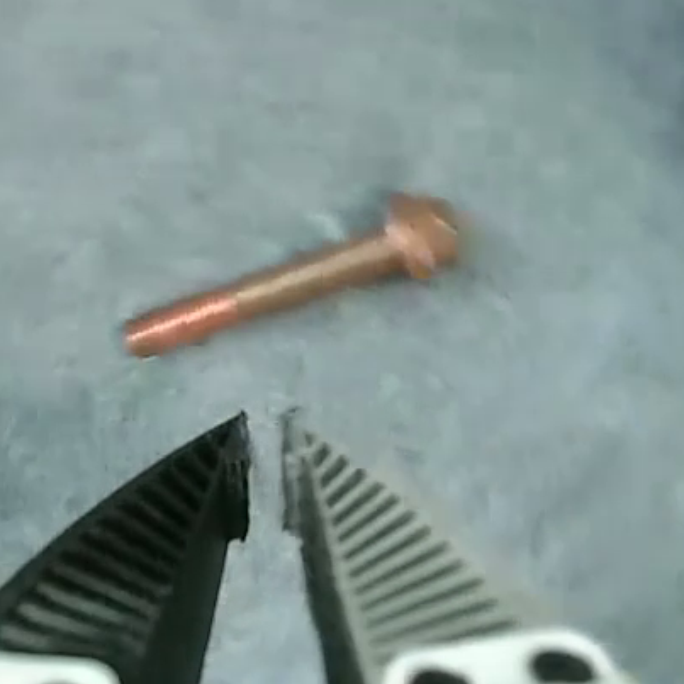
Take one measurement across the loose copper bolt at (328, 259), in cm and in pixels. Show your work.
Physical size ≈ 7.4 cm
Opposite edges: (138, 314), (458, 222)
Size in the image = √((458 - 138)² + (314 - 222)²) = 333 px
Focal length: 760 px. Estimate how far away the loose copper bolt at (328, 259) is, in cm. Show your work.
Depth = focal length · physical size / size in the image = 760 · 7.4 / 333 = 16.9 cm
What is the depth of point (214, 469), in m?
0.116
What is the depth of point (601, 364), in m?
0.166
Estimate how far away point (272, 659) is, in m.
0.205
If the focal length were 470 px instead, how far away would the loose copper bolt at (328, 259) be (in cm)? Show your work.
Depth = focal length · physical size / size in the image = 470 · 7.4 / 333 = 10.4 cm
